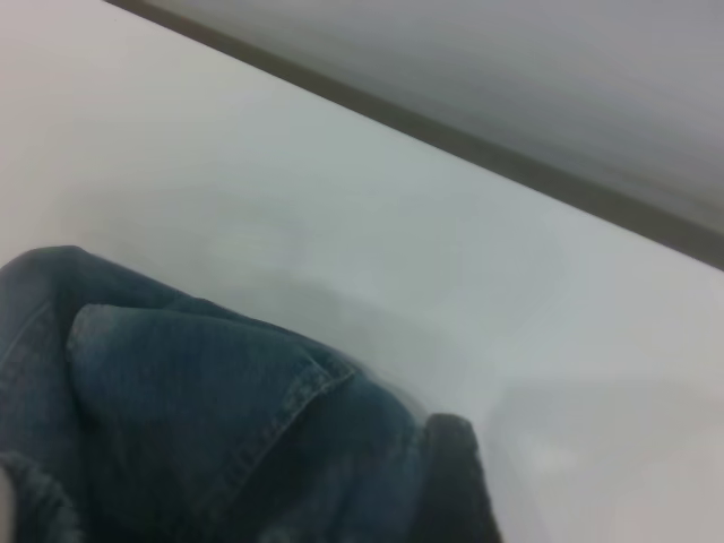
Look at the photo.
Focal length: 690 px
### Is the separation between the surface at x=243, y=92 and the camera under 26 cm? True or false?
false

### how far away is the surface at x=617, y=114 from the camera in this shot
Measure in centimetres. Number only.
41

### Estimate the distance between the camera and the surface at x=412, y=402. Measure in centimetres. Number only.
39

### How far does the camera sit from the surface at x=281, y=310 in centimetres? Number only.
41

### depth check: the surface at x=517, y=522 beyond the surface at x=382, y=151? True or false?
false

### please estimate depth for the surface at x=404, y=55
Measure in centimetres. Number only.
46

